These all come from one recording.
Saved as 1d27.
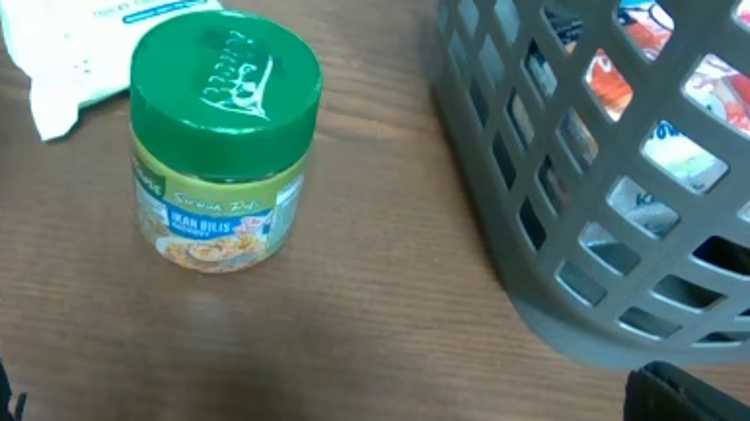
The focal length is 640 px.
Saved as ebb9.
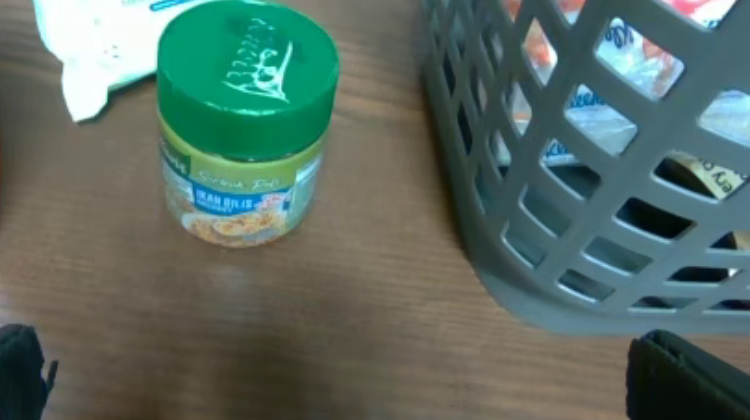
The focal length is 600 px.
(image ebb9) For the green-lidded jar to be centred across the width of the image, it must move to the right.
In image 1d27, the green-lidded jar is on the left.
